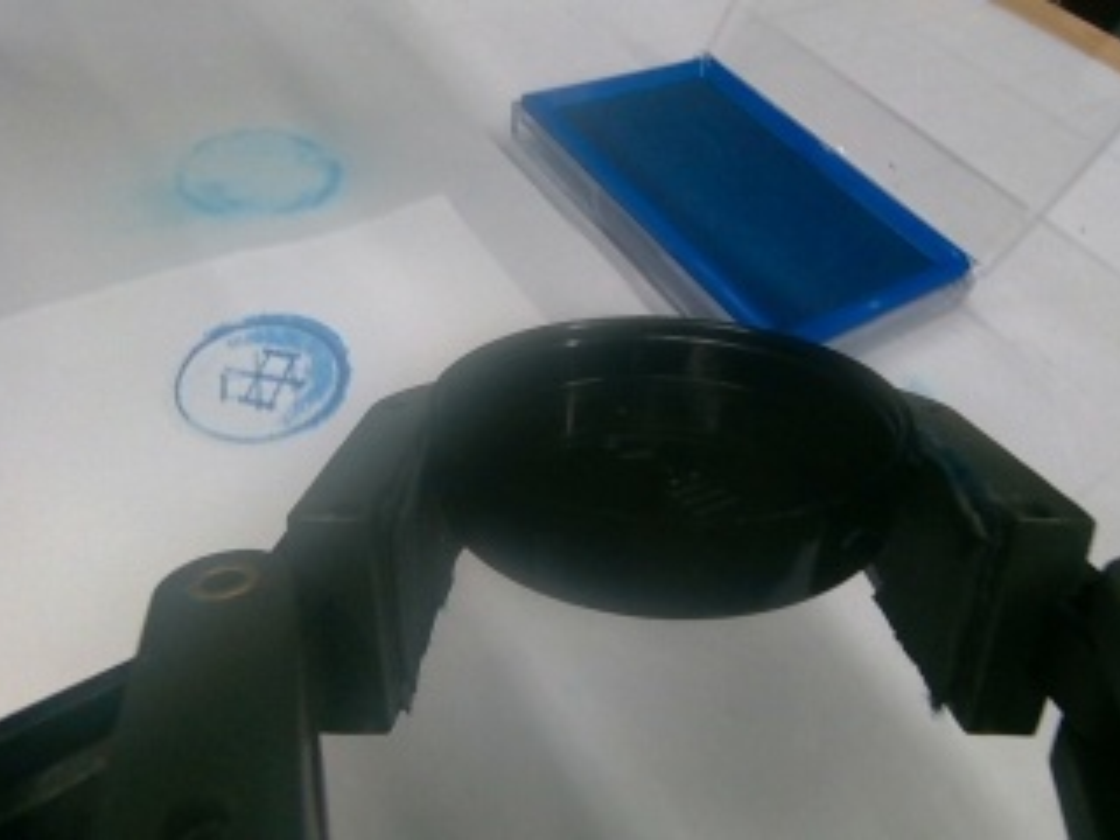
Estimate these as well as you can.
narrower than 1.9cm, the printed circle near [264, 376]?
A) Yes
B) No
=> B) No
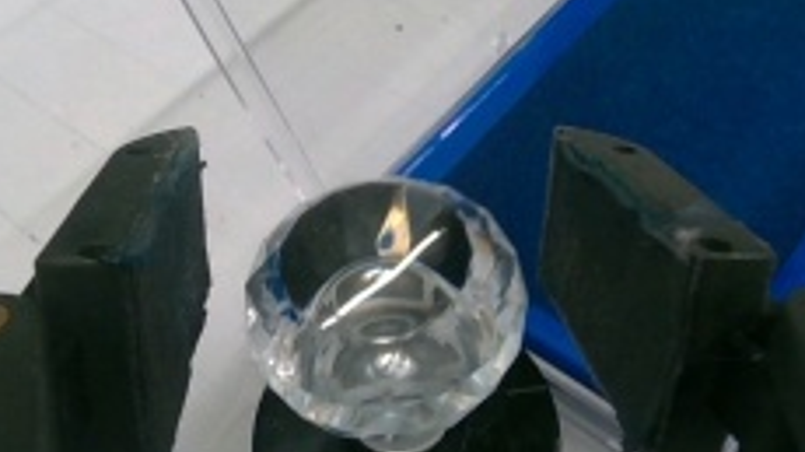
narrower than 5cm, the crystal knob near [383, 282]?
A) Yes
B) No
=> A) Yes
